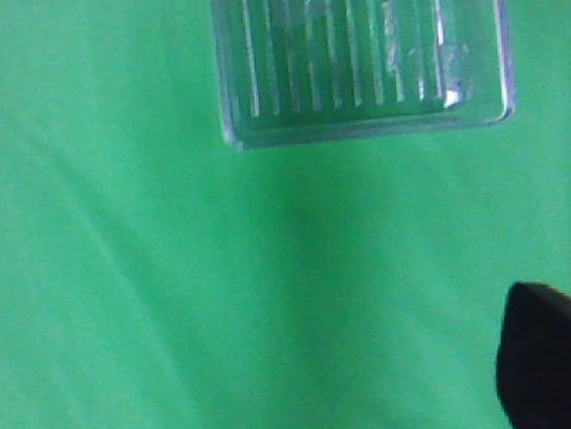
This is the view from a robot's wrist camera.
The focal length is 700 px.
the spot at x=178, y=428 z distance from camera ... 388 mm
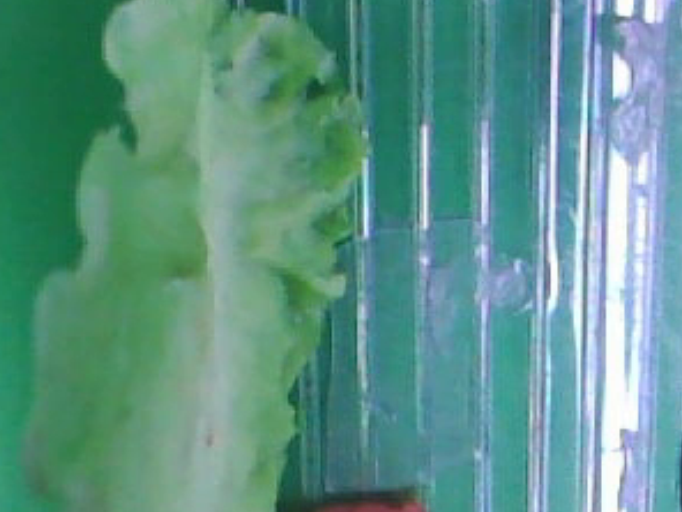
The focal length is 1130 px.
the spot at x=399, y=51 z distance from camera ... 197 mm
